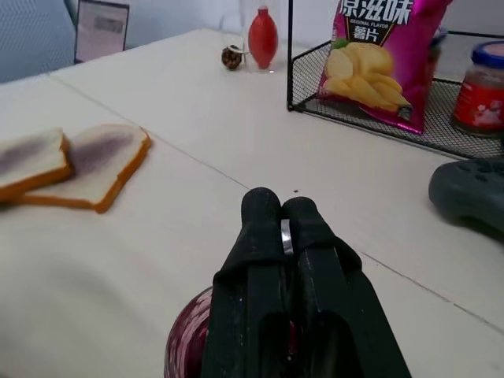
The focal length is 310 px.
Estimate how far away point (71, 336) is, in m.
0.195
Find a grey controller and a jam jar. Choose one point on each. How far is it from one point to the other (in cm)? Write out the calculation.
Grey controller: at (466, 189), depth ≈ 22.7 cm
Jam jar: at (478, 114), depth ≈ 32.6 cm
Offset across the image ≈ 11.6 cm
Depth offset = 32.6 - 22.7 = 9.9 cm
Straight-line distance = sqrt(offset across the image^2 + depth offset^2) = sqrt(11.6^2 + 9.9^2) = 15.3 cm
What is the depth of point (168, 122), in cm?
41.8
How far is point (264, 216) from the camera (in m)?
0.086
